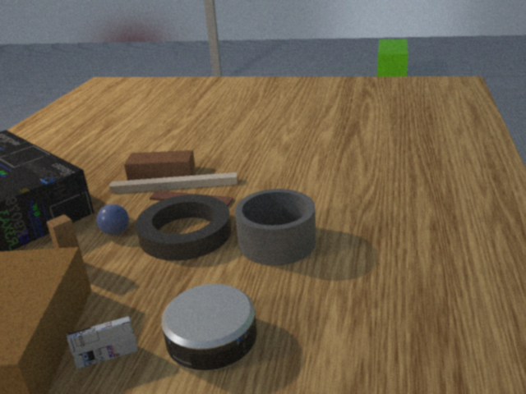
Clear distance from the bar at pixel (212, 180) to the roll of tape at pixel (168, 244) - 7 cm
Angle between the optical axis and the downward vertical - 61 deg
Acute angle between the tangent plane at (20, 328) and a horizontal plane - 0 deg
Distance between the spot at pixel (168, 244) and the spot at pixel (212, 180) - 18 cm
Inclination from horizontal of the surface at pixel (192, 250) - 90 deg
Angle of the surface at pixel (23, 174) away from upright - 90 deg
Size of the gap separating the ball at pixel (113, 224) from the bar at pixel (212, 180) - 9 cm
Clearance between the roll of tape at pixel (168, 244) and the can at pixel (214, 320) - 9 cm
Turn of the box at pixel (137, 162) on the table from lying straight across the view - 2 deg
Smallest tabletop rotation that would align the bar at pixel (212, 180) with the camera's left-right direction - 2 deg
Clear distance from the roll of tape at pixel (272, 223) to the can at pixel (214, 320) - 8 cm
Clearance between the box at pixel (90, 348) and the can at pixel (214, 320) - 3 cm
